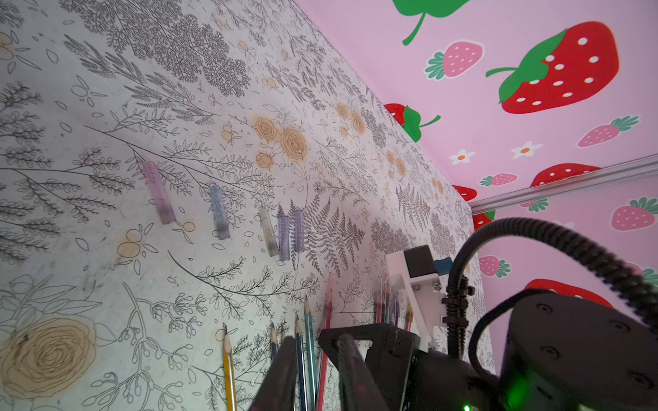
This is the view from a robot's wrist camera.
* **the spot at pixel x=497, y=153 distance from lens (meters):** 0.628
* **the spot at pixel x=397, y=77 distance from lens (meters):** 0.486
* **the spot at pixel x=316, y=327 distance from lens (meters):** 0.253
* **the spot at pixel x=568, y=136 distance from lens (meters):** 0.556
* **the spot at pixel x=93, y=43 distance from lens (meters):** 0.179
